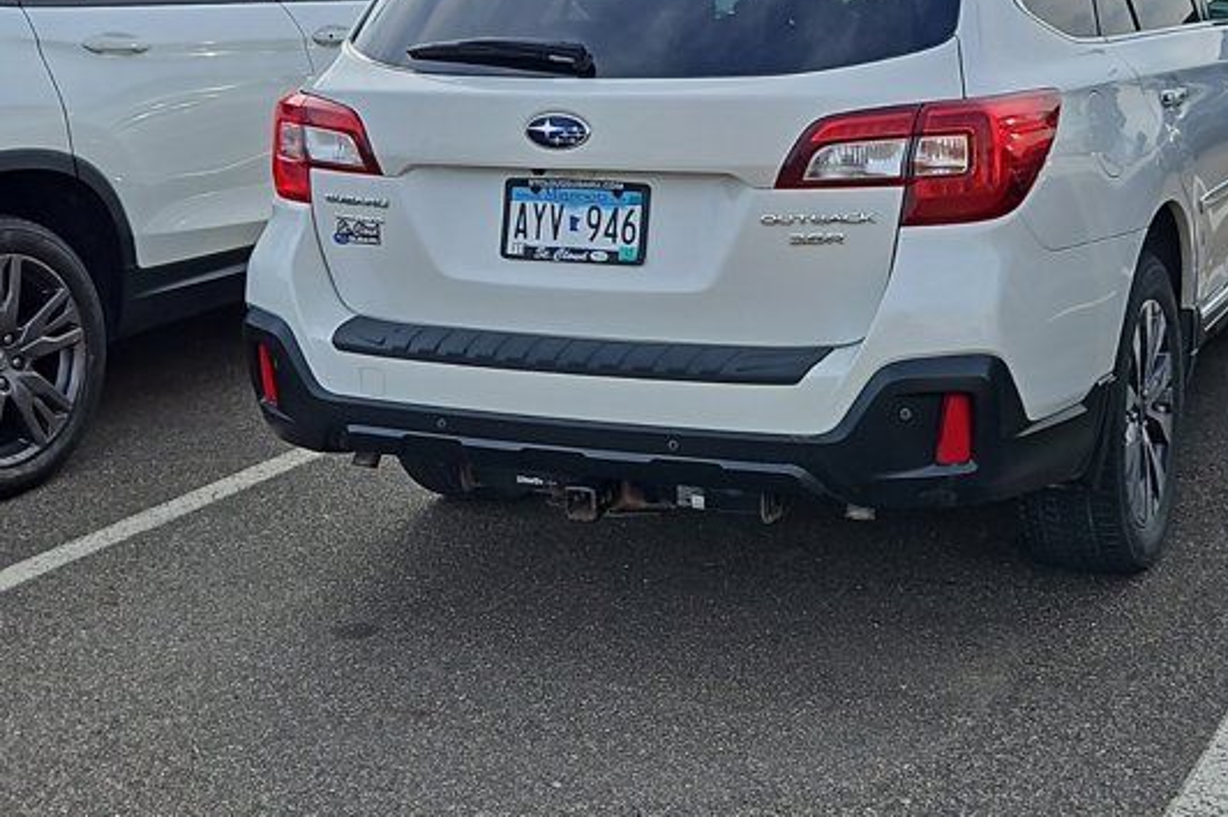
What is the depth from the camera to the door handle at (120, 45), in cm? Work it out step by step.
Edge pixels: (82, 42), (149, 45)
Physical size across the view ≈ 20.2 cm
Size in pixels = √((149 - 82)² + (45 - 42)²) = 67 px
Focal length ≈ 1760 px
Depth = focal length · physical size / size in pixels = 1760 · 20.2 / 67 = 530.6 cm
